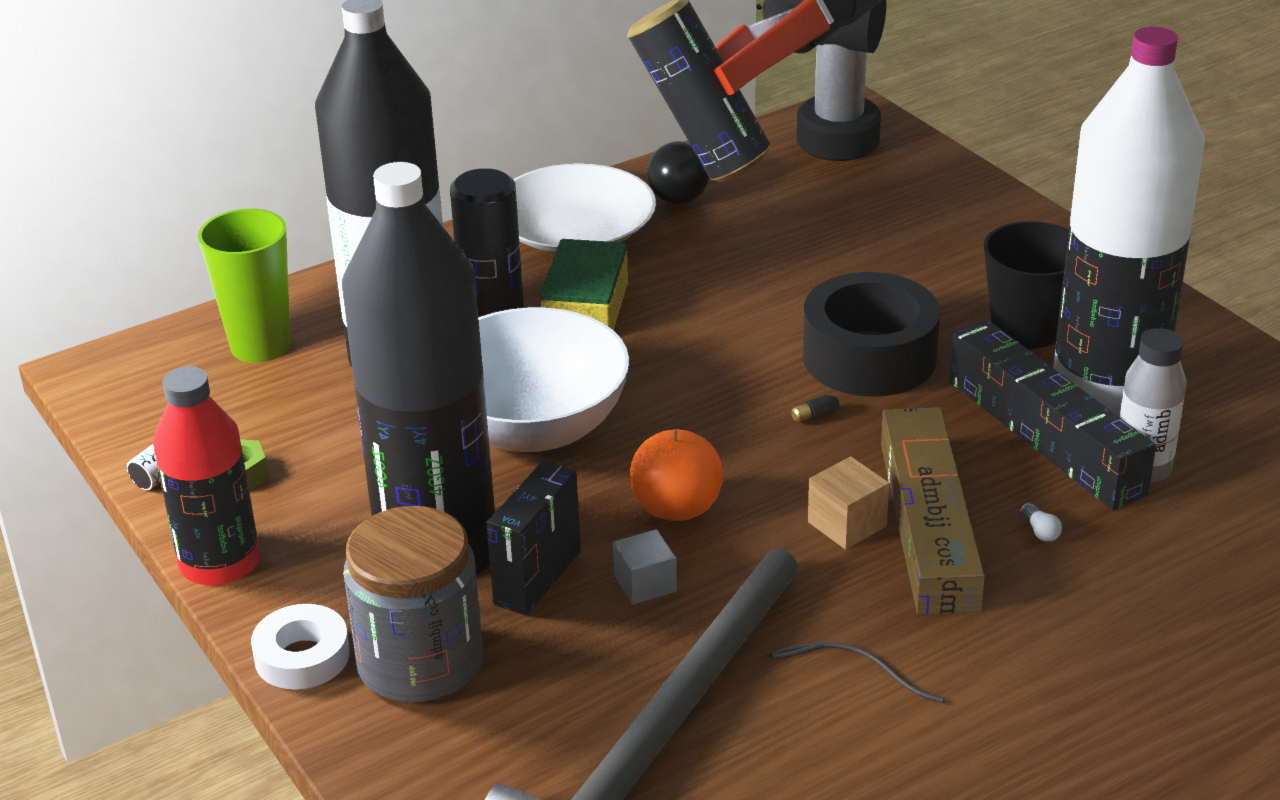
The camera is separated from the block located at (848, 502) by 1.45 m.
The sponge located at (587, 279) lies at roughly 1.70 m from the camera.
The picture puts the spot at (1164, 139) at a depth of 1.44 m.
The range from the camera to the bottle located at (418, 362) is 1.34 m.
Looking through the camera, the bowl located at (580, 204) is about 1.87 m away.
